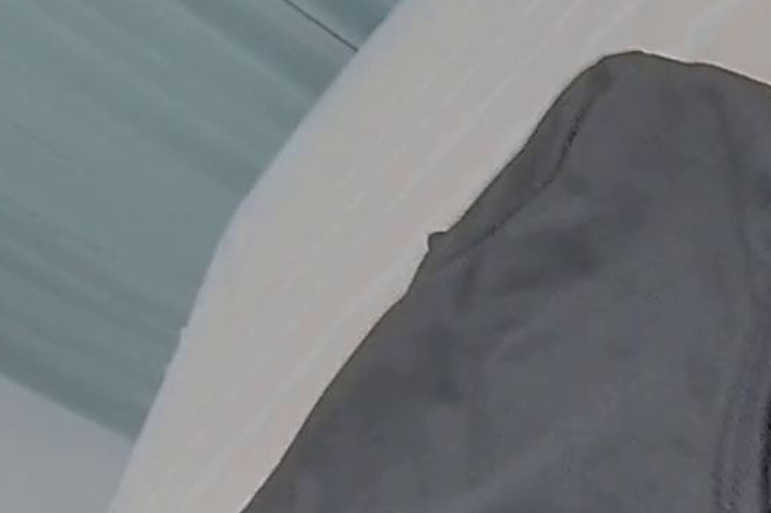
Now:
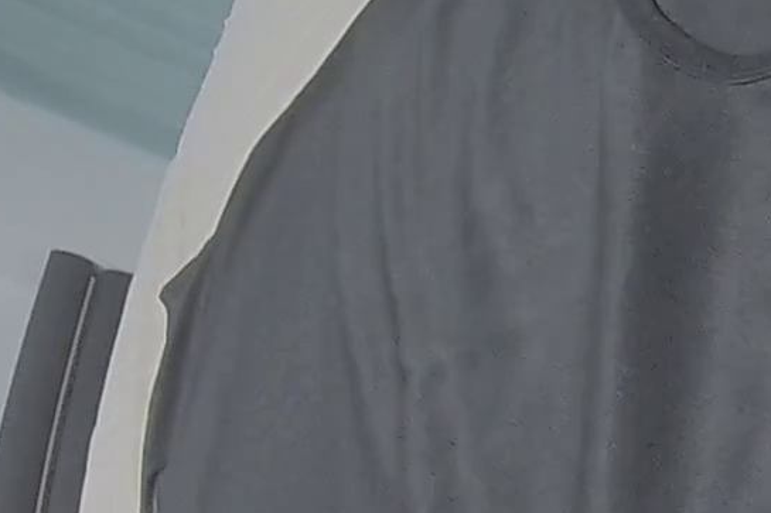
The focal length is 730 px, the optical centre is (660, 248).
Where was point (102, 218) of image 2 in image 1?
[59, 502]
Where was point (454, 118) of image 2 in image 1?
out of view
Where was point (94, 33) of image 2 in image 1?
[58, 306]
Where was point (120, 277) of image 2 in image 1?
out of view
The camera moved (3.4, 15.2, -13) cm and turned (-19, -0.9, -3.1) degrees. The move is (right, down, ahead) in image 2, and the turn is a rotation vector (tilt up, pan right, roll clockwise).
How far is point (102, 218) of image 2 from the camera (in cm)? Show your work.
Match in image 1: (59, 502)
Lens distortion: too large to triangulate
Estimated depth ~ 206.6 cm
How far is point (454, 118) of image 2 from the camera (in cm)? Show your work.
Match in image 1: out of view, so can't triangulate
Estimated depth ~ 30.9 cm
